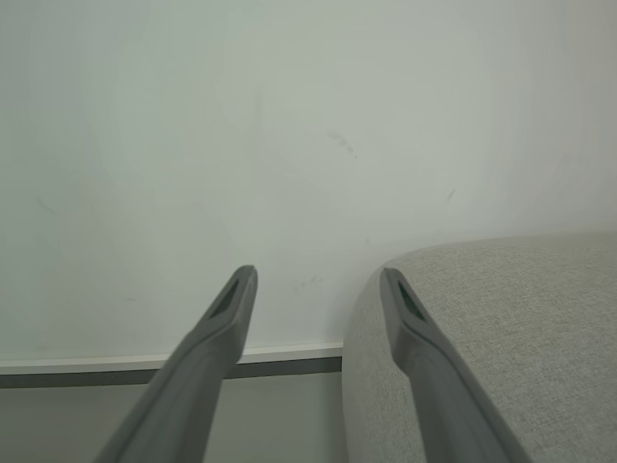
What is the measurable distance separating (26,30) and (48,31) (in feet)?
0.088

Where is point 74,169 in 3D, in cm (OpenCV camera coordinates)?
(-31.1, -8.2, 43.0)

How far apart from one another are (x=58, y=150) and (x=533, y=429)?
56.0cm

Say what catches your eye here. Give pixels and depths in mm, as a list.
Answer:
- seat (555, 321): 199 mm
- baseboard (106, 366): 558 mm

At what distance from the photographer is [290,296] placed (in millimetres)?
524

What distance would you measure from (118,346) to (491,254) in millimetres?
612

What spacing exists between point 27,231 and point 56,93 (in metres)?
0.211

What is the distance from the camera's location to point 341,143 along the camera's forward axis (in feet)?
1.390

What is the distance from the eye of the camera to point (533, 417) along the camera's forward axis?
0.152 m

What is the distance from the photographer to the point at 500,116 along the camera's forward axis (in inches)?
16.18

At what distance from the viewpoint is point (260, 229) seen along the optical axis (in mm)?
472

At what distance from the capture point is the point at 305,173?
17.26 inches

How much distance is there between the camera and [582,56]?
1.246 feet

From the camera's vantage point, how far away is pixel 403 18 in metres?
0.368

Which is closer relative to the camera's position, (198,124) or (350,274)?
(198,124)

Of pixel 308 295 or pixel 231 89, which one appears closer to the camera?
pixel 231 89

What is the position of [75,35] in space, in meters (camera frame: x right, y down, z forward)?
(-0.264, -0.222, 0.369)
